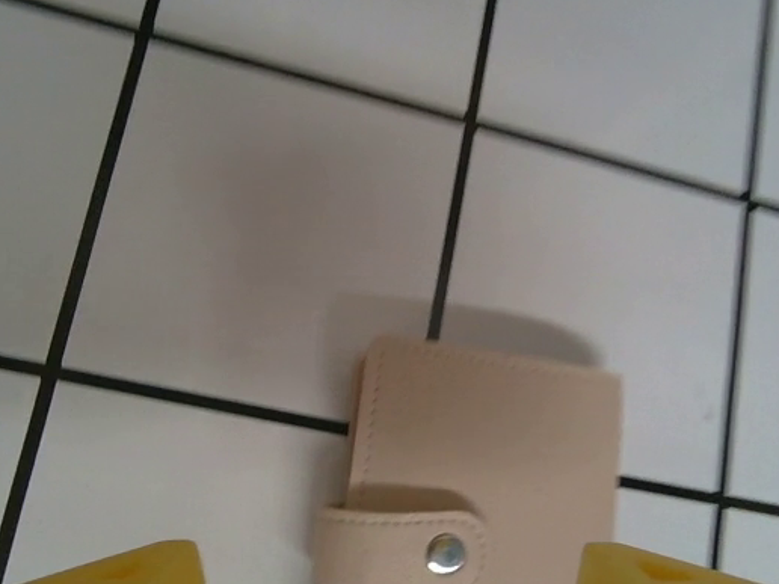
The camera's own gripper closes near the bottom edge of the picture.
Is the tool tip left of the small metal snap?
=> Yes.
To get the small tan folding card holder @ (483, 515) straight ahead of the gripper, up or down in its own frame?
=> Down.
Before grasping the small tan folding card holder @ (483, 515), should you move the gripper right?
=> Yes.
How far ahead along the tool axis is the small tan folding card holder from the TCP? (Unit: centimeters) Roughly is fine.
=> Approximately 5 cm.
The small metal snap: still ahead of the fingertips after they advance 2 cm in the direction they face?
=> Yes.
